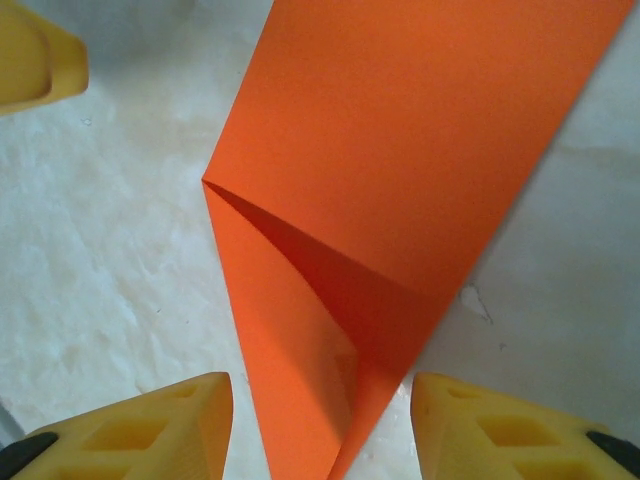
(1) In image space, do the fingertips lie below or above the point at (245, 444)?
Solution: In the image, the fingertips are above the point at (245, 444).
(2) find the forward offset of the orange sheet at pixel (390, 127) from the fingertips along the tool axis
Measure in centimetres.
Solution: Depth-wise, along the approach, the orange sheet lies in front of the fingers by 5.0 centimetres.
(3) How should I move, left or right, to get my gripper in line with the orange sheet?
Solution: The orange sheet is positioned to the gripper's right.
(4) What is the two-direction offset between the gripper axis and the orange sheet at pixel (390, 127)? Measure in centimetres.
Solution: To line the gripper up with the orange sheet at pixel (390, 127) in its own frame, it should move 2.0 centimetres right and 5.3 centimetres up.
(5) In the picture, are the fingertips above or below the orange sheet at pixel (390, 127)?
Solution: The fingertips appear below the orange sheet at pixel (390, 127) in the picture.
